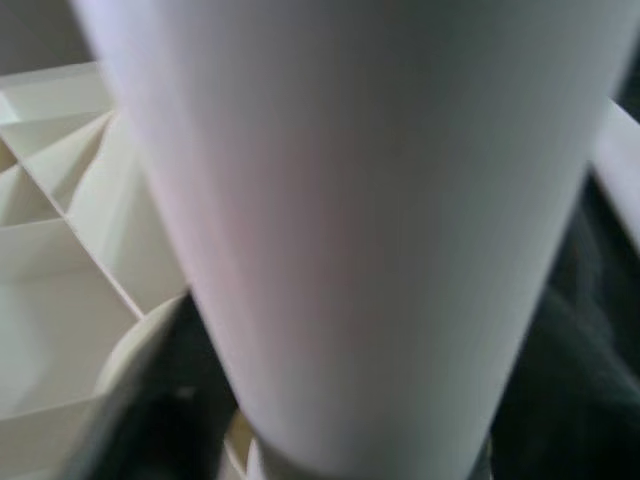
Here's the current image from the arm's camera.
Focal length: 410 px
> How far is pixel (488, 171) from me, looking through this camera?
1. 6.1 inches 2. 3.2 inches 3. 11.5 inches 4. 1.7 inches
4. 1.7 inches
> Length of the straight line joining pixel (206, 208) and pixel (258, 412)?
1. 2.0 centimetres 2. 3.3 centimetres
2. 3.3 centimetres
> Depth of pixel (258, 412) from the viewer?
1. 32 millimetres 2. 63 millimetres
2. 63 millimetres
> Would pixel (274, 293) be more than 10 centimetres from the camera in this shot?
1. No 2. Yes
1. No
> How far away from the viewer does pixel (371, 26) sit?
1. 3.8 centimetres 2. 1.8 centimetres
1. 3.8 centimetres
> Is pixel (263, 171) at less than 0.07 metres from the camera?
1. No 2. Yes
2. Yes
